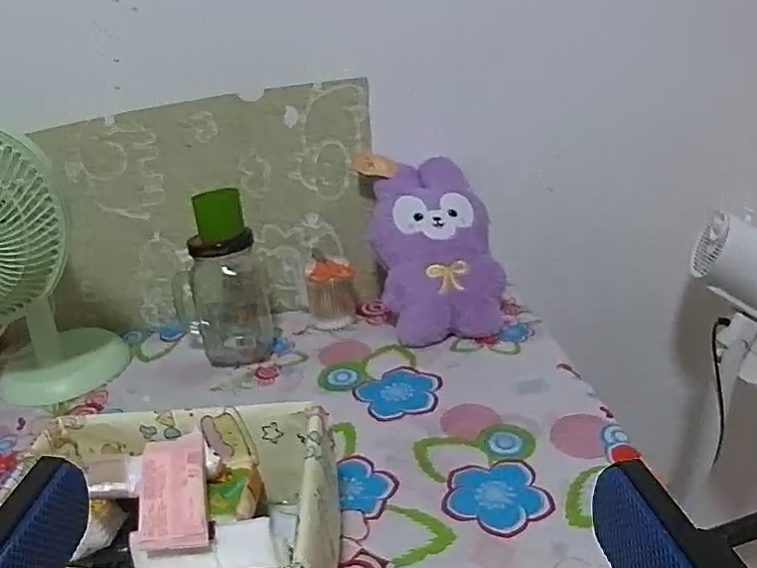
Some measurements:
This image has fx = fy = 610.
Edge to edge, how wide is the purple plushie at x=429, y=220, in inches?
4.7 in
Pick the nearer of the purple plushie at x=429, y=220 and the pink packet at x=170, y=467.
the pink packet
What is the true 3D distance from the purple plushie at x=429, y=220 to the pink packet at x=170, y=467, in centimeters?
41.5 cm
